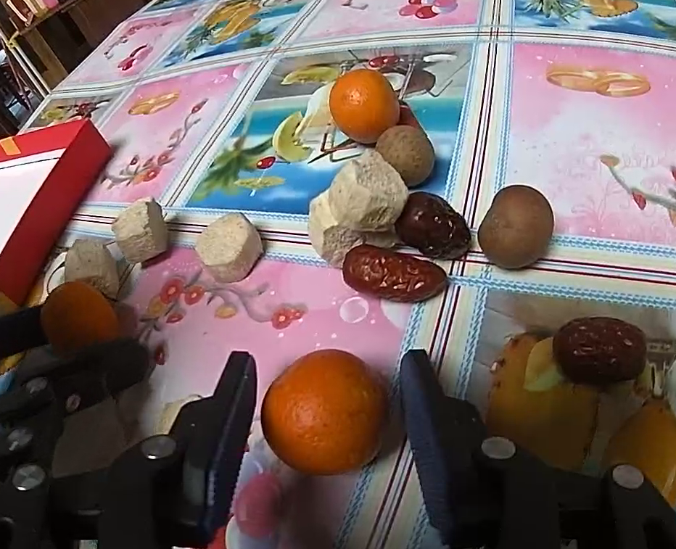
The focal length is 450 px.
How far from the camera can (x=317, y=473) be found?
103 mm

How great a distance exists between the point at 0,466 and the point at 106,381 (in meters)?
0.059

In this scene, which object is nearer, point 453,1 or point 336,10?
point 453,1

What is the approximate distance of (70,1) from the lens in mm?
1223

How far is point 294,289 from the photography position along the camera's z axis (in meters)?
0.159

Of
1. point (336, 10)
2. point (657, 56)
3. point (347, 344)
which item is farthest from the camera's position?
point (336, 10)

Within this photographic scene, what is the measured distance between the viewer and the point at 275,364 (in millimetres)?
145

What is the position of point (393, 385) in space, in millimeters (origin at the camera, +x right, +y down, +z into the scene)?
(16, 33, 129)

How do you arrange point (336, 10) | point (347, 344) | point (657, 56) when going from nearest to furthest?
point (347, 344) → point (657, 56) → point (336, 10)

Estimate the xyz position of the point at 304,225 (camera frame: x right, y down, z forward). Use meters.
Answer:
(-0.013, -0.019, 0.176)

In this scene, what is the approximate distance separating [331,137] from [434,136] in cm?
4.9

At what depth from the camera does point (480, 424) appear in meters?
0.090

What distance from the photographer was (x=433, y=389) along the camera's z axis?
10.2cm

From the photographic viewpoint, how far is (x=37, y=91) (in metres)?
1.702

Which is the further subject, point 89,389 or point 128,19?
point 128,19

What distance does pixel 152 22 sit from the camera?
0.418 metres

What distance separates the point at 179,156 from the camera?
0.236 meters

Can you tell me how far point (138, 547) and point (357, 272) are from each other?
0.337 feet

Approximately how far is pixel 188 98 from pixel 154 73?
9.0 centimetres

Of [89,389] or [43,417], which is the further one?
[89,389]

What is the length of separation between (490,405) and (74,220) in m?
0.246

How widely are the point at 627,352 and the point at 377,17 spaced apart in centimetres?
25.7

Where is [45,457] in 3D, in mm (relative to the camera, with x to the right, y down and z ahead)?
(-74, 48, 90)
